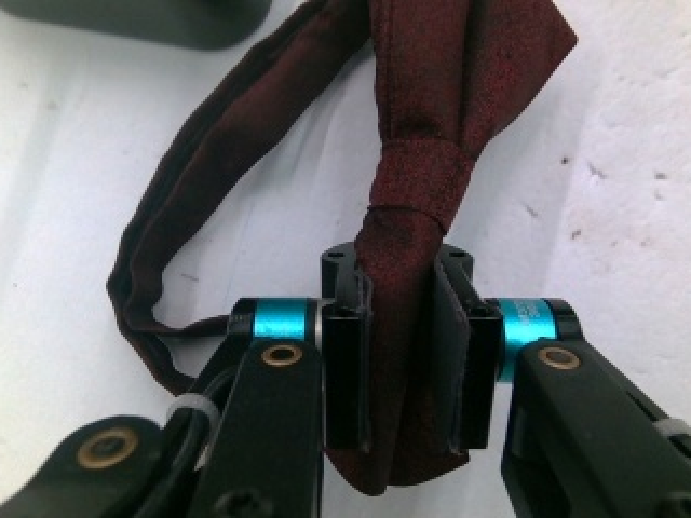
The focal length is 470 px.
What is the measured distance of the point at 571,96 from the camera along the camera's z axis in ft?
0.423

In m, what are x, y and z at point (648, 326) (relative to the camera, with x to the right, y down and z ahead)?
(0.080, 0.018, 0.122)

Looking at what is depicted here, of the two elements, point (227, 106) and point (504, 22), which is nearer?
point (504, 22)

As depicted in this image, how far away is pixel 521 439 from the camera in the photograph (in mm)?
69

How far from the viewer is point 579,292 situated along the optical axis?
0.124 meters

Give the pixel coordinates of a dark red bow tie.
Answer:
(430, 171)

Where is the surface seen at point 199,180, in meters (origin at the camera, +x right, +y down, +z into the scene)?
(-0.040, -0.022, 0.129)

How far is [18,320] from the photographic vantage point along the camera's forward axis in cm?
13.9

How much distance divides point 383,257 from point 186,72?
95 millimetres

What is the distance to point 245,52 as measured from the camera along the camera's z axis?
139 millimetres

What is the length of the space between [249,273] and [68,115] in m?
0.076

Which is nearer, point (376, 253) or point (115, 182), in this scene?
point (376, 253)

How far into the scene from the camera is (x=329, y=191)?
133 millimetres

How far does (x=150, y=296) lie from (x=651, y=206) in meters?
0.140

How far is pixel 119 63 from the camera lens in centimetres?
14.3

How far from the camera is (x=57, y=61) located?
0.477 ft

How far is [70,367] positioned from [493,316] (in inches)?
4.87
